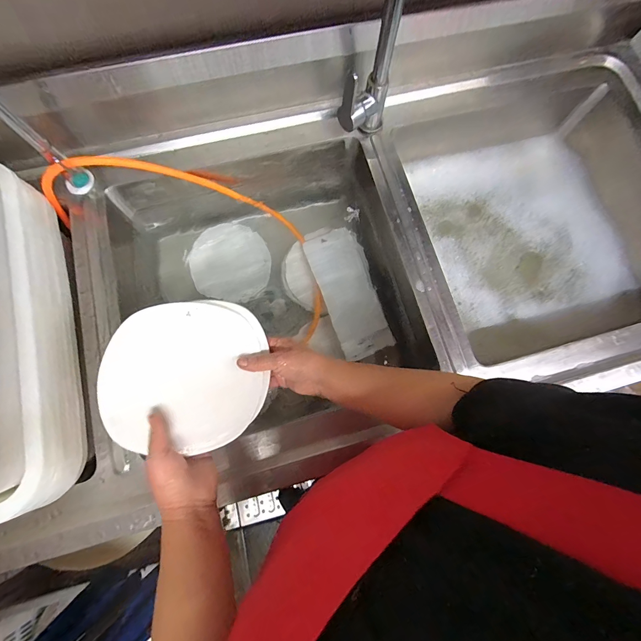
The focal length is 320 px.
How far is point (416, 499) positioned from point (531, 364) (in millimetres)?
425

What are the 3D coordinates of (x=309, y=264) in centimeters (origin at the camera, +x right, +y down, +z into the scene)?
(-2.6, -12.8, 73.0)

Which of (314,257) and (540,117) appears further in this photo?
(540,117)

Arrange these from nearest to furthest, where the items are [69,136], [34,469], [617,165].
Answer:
[34,469], [69,136], [617,165]

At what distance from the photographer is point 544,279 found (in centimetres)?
73.5

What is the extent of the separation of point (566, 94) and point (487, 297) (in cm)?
52.9

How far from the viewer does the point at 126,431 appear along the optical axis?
0.378 m

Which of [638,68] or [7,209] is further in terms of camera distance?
[638,68]

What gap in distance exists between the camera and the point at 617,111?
679 mm

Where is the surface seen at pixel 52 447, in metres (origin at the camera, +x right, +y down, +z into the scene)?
(-0.356, 0.169, 0.423)

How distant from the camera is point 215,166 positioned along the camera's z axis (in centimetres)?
63.8

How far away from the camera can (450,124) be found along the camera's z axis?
0.733 m

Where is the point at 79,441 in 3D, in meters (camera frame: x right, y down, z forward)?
(-0.352, 0.176, 0.464)

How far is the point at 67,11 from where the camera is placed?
0.520 metres

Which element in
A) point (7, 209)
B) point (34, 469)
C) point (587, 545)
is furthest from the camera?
point (7, 209)

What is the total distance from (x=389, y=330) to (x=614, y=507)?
525 millimetres

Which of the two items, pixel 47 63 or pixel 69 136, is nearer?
pixel 47 63

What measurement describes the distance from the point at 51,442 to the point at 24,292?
216 millimetres

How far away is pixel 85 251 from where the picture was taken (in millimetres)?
559

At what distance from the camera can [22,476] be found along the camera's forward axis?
393 millimetres

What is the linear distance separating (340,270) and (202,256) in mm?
294

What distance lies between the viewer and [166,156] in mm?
620

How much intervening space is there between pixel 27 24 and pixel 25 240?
13.62 inches
